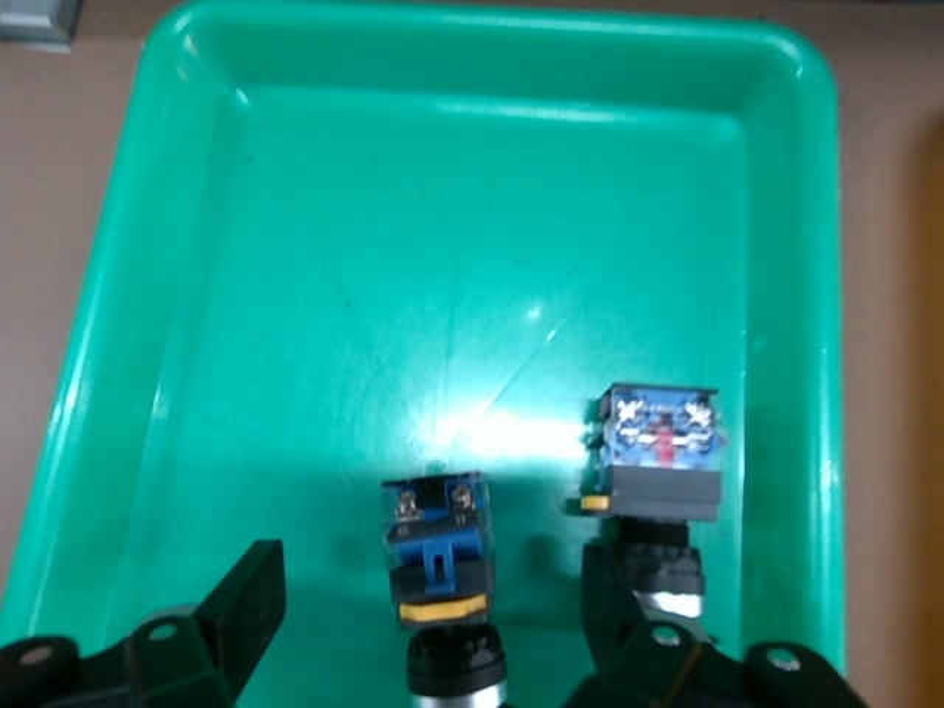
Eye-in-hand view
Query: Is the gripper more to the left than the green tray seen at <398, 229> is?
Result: nope
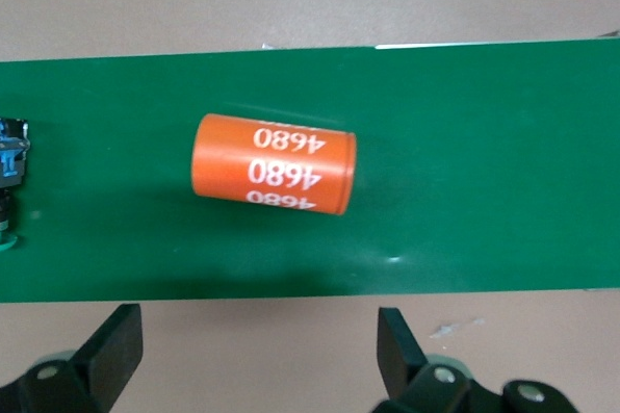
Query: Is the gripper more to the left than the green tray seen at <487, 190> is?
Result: yep
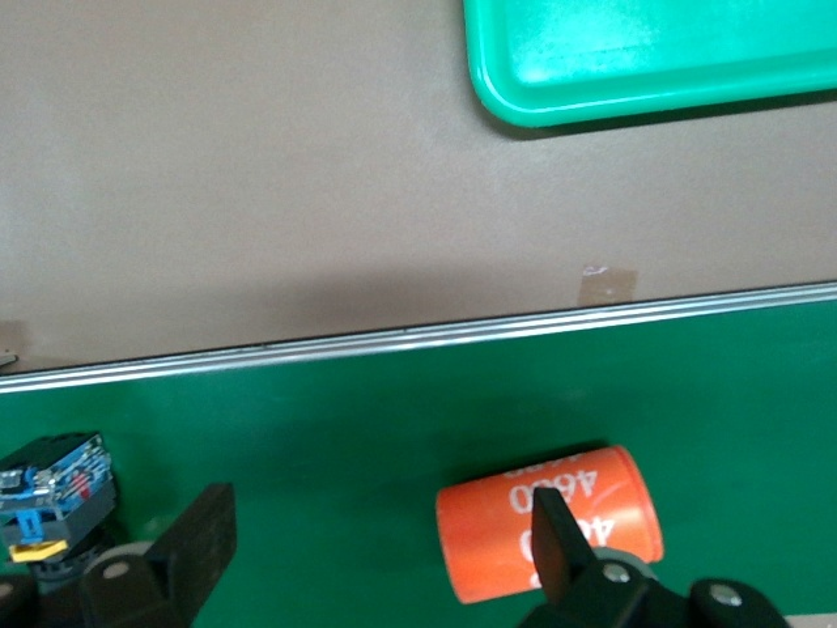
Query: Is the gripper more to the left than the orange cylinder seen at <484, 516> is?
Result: yep
